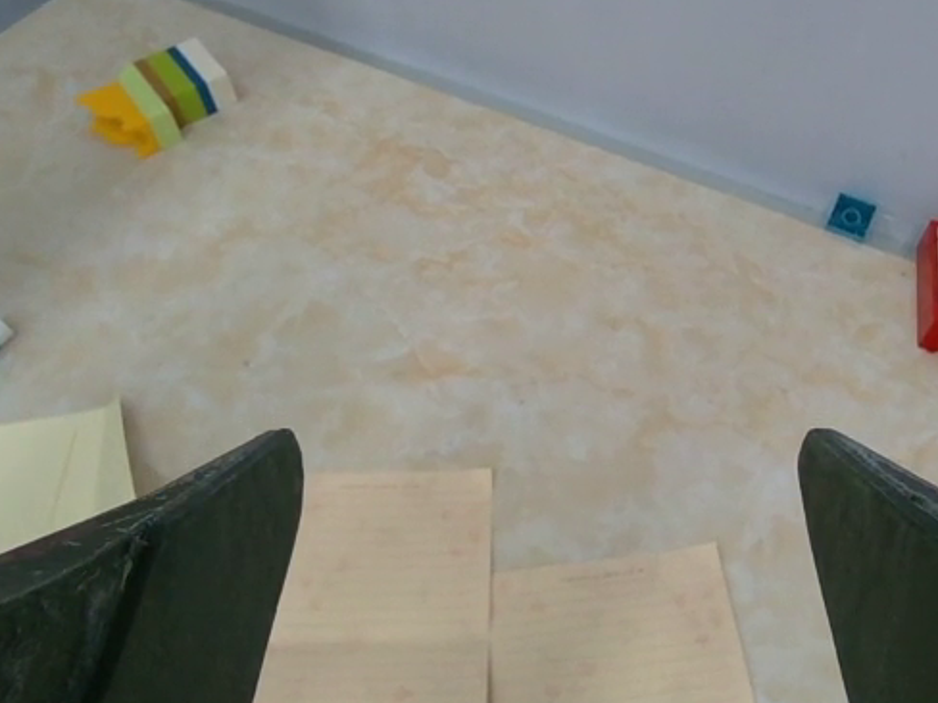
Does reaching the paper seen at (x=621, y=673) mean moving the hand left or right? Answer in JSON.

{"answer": "right"}

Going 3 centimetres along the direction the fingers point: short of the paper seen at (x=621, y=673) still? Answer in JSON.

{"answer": true}

